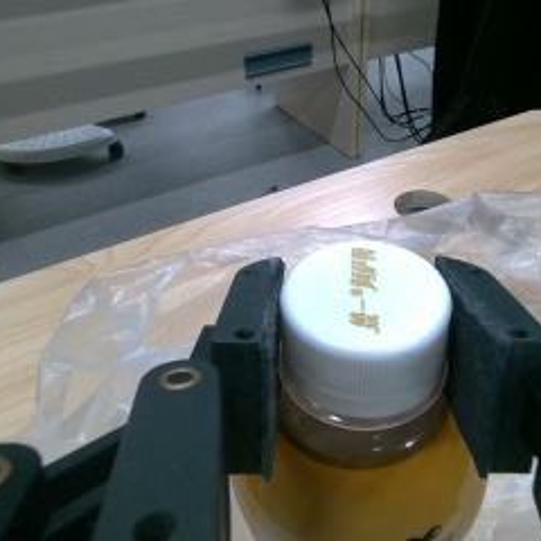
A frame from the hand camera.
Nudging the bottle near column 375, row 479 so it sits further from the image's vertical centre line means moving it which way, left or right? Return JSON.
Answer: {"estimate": "right"}
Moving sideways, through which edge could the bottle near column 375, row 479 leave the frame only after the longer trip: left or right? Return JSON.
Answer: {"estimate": "left"}
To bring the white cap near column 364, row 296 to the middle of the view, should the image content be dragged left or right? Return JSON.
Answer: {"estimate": "left"}
